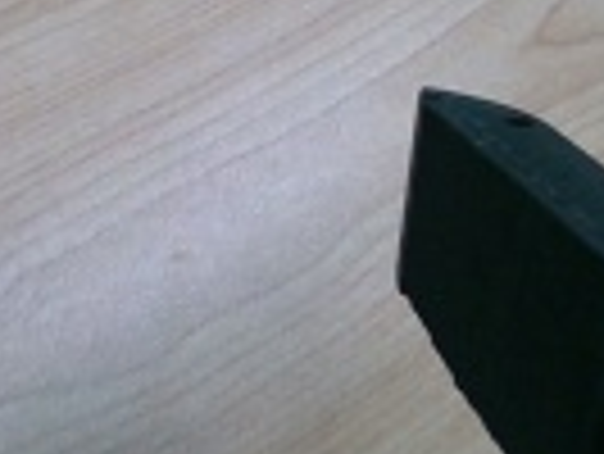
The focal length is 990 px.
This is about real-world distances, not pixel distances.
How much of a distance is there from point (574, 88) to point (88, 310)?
3.85 inches

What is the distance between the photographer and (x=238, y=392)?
0.144 m

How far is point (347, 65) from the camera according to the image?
0.182 m

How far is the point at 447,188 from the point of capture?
0.098 m

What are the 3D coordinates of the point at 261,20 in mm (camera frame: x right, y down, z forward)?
(-8, -38, 184)

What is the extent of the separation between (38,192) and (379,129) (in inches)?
2.35

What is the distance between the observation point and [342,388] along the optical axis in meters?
0.148

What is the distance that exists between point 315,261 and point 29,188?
0.046 meters

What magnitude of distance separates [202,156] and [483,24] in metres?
0.064

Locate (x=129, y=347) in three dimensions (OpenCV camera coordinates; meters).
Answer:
(-0.025, 0.017, 0.144)

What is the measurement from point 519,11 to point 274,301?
0.083 meters

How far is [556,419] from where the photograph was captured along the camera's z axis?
8.5 cm

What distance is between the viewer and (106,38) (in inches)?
6.88

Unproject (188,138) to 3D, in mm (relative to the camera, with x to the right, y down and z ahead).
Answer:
(-19, -15, 166)

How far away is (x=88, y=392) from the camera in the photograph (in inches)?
5.47

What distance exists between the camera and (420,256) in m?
0.105

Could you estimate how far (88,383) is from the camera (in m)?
0.140
